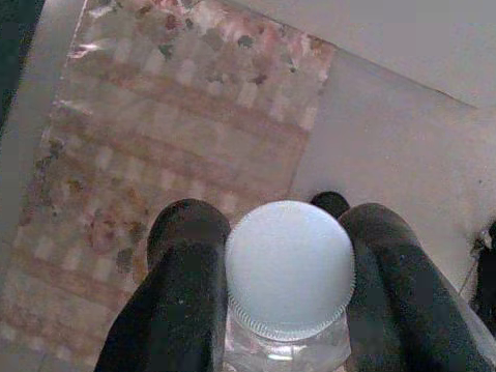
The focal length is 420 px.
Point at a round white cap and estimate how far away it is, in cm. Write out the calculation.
Location: (288, 268)
Edge pixels: (290, 201), (290, 340)
Size in the image = 340 - 201 = 139 px
True size ≈ 2.8 cm
Depth = focal length × true size / size in the image = 420 × 2.8 / 139 = 8.5 cm
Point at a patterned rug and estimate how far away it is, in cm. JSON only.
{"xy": [157, 133], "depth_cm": 65.3}
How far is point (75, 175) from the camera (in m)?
0.666
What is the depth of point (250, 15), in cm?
62.6
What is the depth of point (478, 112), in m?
0.624
